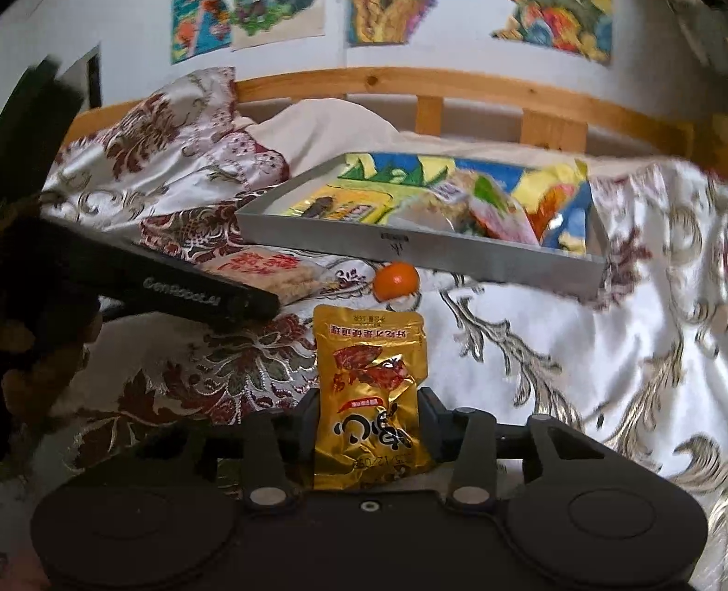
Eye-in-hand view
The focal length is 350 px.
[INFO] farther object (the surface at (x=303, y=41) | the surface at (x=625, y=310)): The surface at (x=303, y=41)
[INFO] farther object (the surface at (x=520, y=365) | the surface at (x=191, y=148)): The surface at (x=191, y=148)
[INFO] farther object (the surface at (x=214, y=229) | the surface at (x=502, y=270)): The surface at (x=214, y=229)
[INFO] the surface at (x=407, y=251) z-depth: 0.28 metres
